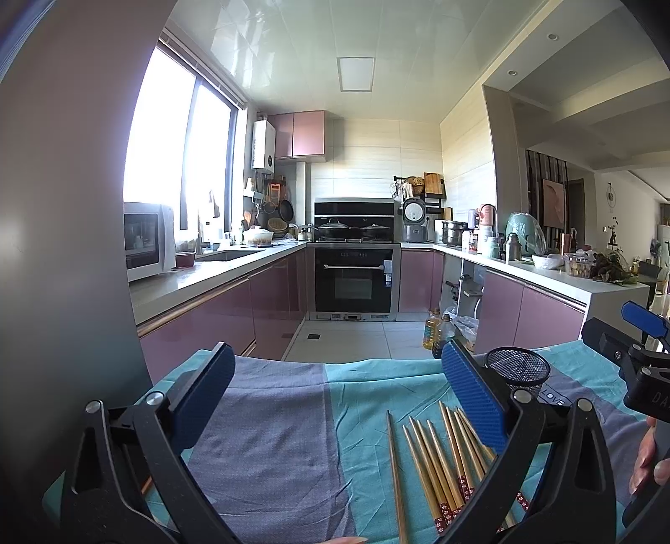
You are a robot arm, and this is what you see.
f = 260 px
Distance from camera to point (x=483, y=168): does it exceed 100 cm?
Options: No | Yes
Yes
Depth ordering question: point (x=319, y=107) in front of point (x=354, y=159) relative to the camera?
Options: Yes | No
Yes
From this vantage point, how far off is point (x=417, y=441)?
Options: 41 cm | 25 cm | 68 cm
25 cm
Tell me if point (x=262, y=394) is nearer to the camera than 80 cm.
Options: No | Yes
Yes
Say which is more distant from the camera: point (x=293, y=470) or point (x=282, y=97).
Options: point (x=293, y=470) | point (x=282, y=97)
point (x=282, y=97)
